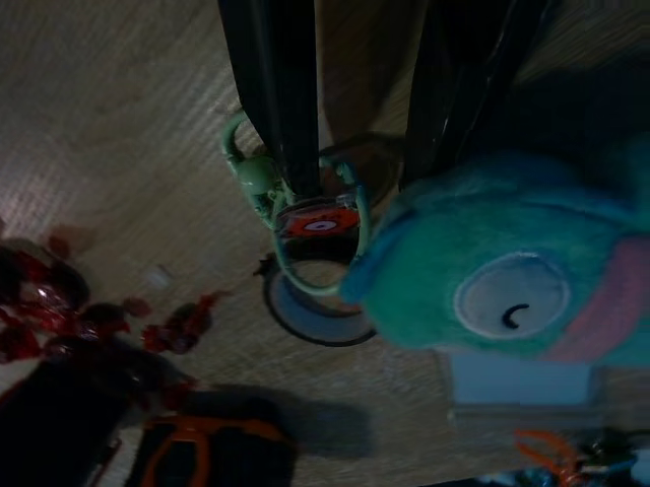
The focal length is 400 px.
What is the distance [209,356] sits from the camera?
0.206 metres

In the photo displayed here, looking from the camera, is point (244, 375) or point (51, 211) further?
point (244, 375)

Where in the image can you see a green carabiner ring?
(304, 238)

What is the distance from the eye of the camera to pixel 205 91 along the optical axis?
0.122 meters

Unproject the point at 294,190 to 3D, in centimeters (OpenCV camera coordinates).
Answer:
(-0.7, -1.5, 10.2)

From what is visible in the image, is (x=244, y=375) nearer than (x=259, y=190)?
No

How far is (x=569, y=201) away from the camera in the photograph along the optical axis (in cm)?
7.6

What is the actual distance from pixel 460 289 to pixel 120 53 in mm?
116

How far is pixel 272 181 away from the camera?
0.127 meters

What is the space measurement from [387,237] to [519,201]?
0.026 meters

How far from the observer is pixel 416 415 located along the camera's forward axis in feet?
0.666

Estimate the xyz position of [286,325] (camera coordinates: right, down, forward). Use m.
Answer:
(-0.014, 0.029, 0.162)

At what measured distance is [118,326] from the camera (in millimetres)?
199

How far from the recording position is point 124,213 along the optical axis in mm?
159

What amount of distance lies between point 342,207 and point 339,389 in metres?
0.118

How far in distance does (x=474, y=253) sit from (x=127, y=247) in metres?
0.143

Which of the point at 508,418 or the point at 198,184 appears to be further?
the point at 508,418

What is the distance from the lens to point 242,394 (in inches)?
8.73
